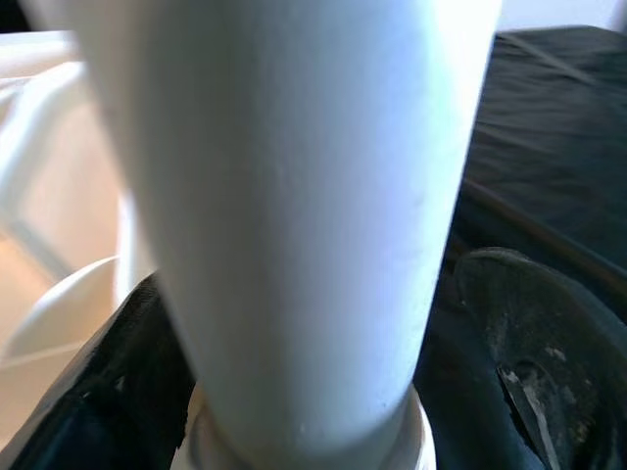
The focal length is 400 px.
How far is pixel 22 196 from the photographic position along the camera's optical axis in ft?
0.591

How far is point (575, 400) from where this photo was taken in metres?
0.062

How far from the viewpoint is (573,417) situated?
0.204 ft

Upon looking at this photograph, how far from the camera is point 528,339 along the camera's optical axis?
0.233 ft

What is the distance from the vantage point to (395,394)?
64 millimetres

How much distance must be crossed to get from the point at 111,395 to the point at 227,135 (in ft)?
0.145

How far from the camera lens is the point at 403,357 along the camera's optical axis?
0.206ft

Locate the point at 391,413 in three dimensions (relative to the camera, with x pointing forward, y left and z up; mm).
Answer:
(65, -13, -30)

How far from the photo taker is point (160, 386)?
6.6 centimetres

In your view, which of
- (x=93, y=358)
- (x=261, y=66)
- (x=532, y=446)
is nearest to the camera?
(x=261, y=66)

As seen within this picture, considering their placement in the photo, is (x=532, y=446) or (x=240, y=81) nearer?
(x=240, y=81)

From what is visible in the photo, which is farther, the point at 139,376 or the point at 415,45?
the point at 139,376

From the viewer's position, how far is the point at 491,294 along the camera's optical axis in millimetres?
82

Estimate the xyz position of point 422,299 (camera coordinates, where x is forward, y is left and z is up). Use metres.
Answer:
(0.063, -0.017, -0.011)

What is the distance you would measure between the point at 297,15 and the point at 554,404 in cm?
7.1

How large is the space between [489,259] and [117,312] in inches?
2.85

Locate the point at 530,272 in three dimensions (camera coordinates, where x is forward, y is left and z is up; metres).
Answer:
(0.073, -0.040, -0.008)

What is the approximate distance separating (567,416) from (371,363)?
0.114 feet

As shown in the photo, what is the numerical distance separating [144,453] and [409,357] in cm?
4.6

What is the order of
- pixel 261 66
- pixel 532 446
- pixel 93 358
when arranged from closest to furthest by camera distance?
pixel 261 66 → pixel 93 358 → pixel 532 446

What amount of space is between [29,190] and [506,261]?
203mm

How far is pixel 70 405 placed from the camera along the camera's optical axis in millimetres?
55
